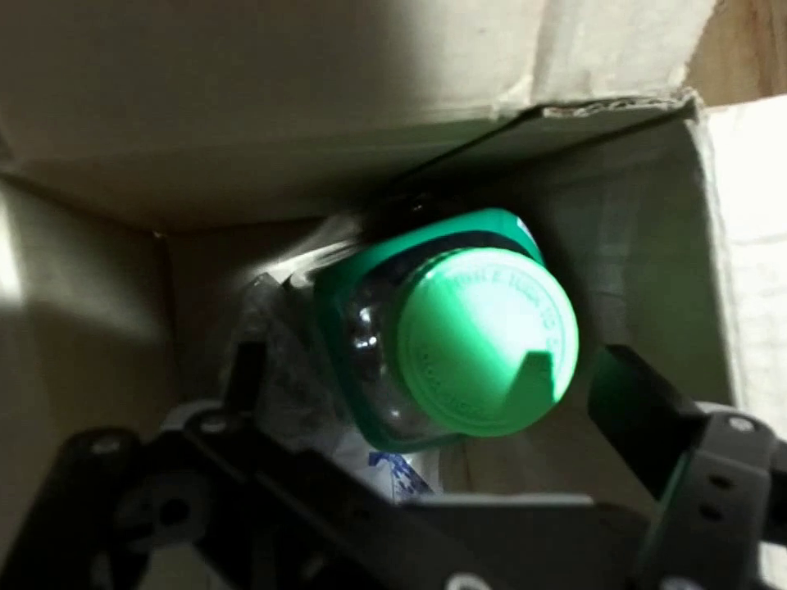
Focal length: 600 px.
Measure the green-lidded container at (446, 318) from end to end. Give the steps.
Real size ≈ 8.2 cm
Endpoints: (336, 376), (565, 295)
Size in pixels = sqrt((565 - 336)^2 + (376 - 295)^2) = 243 px
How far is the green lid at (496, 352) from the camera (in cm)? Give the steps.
Real size ≈ 5.8 cm
Endpoints: (416, 272), (551, 407)
Size in pixels = sqrt((551 - 416)^2 + (407 - 272)^2) = 191 px
Depth = focal length * real size / size in pixels = 600 * 5.8 / 191 = 18.2 cm
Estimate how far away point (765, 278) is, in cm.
15.1
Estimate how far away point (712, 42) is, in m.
1.272
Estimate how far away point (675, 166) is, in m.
0.159
